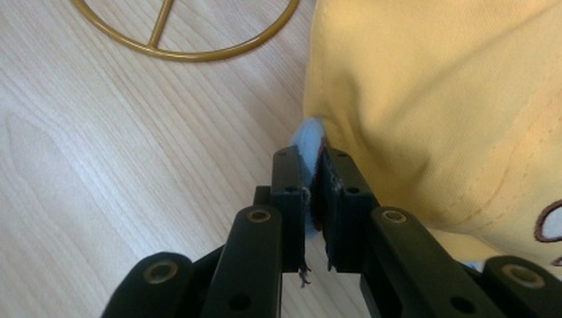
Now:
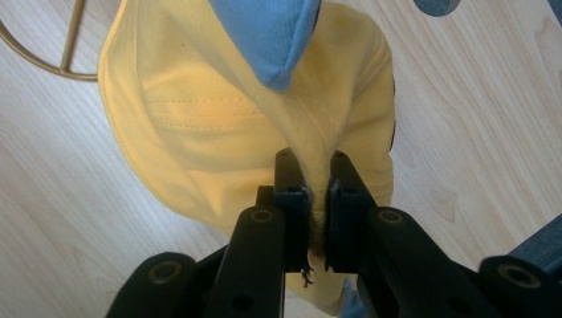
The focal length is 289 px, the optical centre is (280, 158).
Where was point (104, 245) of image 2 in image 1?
hidden
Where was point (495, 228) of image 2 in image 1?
out of view
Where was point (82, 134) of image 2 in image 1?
[168, 129]
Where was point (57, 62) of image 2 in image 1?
[143, 38]
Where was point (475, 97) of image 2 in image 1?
out of view
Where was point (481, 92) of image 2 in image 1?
out of view
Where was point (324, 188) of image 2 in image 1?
moved
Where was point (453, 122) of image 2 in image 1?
out of view
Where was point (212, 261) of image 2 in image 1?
on the gripper
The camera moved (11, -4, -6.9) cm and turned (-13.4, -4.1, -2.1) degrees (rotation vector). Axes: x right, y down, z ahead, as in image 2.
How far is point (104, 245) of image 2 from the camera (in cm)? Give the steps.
Same point in image 1: hidden, so can't triangulate
Depth ≈ 24.3 cm
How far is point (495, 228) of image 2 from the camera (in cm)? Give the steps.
Same point in image 1: out of view, so can't triangulate
Depth ≈ 27.7 cm
